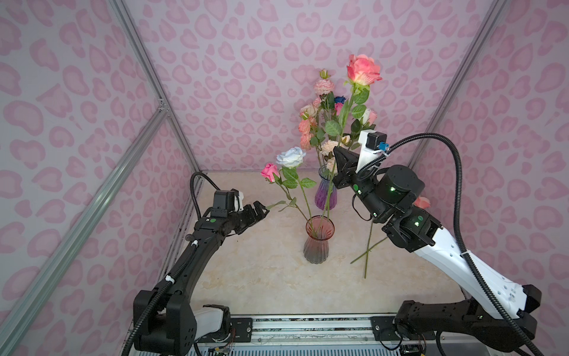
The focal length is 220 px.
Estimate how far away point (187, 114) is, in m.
1.01
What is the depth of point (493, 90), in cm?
75.9
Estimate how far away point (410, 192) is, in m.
0.39
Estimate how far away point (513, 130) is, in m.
0.69
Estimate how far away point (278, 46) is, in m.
0.82
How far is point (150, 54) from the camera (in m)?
0.82
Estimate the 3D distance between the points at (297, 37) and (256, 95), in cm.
27.1
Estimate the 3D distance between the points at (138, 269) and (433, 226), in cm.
94.7
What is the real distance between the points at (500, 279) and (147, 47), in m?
1.20
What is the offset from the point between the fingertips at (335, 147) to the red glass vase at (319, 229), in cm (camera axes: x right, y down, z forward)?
-1.1, 25.3, 25.0
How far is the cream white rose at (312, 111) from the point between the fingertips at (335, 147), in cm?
35.1
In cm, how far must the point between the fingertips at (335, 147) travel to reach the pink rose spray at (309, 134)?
29.6
